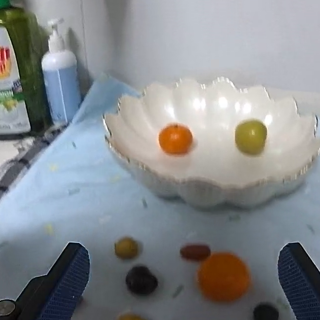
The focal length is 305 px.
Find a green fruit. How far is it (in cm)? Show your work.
Position in the image: (250, 138)
Edge pixels: (250, 119), (250, 155)
Size in pixels = 155 - 119 = 36 px
Actual size ≈ 4.9 cm
Distance = focal length * actual size / size in pixels = 305 * 4.9 / 36 = 41.5 cm
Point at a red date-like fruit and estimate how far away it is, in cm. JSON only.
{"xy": [194, 252], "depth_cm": 28.0}
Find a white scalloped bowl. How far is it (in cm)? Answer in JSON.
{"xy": [292, 123], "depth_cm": 42.1}
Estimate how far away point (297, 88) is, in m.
0.512
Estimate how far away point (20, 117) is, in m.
0.443
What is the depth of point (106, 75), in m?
0.504
